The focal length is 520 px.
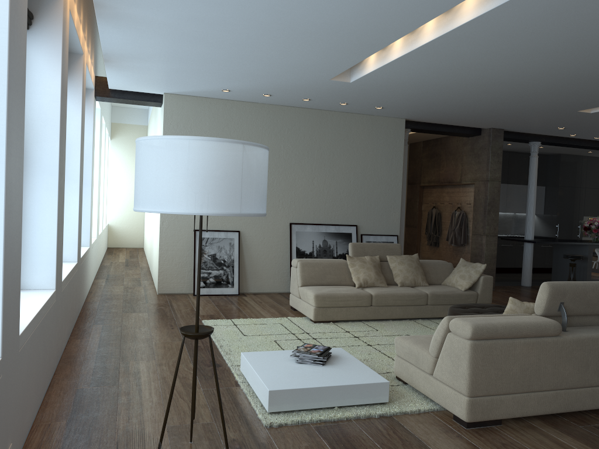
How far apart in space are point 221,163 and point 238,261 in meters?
5.65

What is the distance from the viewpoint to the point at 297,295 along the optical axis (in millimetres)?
6807

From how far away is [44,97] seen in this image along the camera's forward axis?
400 cm

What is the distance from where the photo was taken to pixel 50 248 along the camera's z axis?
4.06 m

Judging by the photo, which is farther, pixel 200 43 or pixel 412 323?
pixel 412 323

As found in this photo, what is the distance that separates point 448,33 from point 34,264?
3.96 m

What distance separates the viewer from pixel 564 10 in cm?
396

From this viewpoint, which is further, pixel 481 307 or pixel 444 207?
pixel 444 207

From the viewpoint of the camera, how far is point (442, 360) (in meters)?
3.67

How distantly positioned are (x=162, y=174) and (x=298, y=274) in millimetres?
4438

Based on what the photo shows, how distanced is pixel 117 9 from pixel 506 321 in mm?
3913

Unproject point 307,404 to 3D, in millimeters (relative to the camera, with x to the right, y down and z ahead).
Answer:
(58, 1233, 3543)

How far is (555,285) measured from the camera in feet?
12.4

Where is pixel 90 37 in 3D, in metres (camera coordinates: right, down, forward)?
(-2.68, -2.40, 6.65)

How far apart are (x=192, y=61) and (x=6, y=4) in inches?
144

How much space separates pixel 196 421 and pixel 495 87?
5291mm

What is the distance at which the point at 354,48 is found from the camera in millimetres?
5131

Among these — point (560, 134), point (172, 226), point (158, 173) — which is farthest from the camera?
point (560, 134)

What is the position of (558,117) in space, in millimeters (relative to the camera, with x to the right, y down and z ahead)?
(4096, -1695, 8189)

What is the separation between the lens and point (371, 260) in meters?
7.01

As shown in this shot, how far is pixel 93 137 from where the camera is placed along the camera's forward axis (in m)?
7.65

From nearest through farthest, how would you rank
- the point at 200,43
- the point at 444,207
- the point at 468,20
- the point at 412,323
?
the point at 468,20 → the point at 200,43 → the point at 412,323 → the point at 444,207

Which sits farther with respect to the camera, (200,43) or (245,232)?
(245,232)
